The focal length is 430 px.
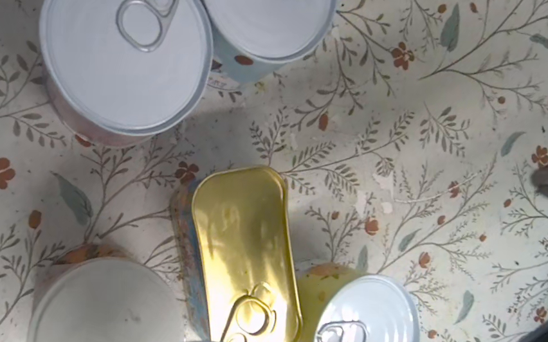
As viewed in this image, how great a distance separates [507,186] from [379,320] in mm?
201

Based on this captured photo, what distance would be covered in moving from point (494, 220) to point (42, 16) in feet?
1.177

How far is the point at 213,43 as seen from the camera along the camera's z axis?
0.221m

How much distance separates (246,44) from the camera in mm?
217

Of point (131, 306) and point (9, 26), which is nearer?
point (131, 306)

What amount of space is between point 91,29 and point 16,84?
0.069 meters

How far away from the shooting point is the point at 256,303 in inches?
8.98

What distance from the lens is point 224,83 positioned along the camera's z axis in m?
0.275

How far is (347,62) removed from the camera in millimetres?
319

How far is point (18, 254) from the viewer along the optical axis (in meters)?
0.214

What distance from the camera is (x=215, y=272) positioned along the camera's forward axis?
217mm

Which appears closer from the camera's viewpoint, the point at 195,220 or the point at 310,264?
the point at 195,220

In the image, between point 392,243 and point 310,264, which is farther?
point 392,243

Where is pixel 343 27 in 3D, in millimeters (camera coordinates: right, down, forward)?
(43, -87, 318)

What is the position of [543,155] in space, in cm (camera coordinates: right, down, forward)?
(22.3, -0.8, 41.0)

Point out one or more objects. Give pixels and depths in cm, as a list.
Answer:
- gold-topped tin (244, 242): 22.6 cm

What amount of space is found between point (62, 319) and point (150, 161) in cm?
11.1

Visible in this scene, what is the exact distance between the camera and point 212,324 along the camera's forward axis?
0.705ft
